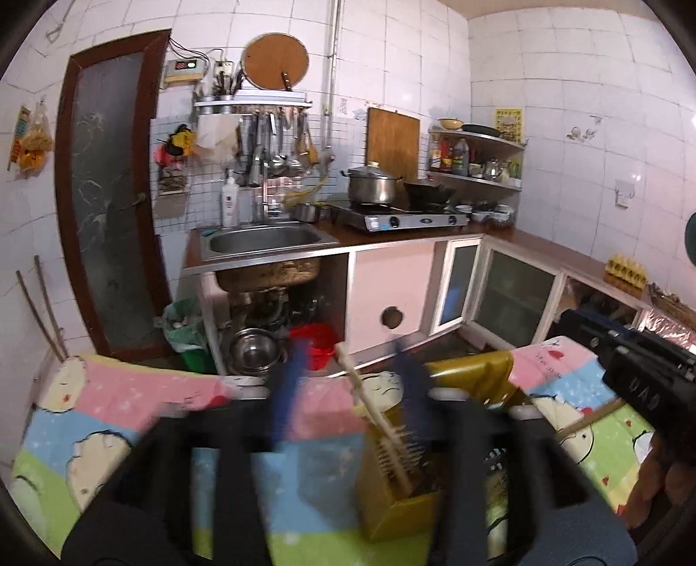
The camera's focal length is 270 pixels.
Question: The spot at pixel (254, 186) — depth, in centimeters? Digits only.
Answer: 98

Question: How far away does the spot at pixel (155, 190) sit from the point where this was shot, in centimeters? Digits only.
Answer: 102

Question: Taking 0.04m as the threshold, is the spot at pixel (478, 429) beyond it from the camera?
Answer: Yep

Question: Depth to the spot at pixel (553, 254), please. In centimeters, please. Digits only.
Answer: 117

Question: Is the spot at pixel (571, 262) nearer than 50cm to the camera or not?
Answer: Nope

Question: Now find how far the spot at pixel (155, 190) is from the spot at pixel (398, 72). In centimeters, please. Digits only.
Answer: 163

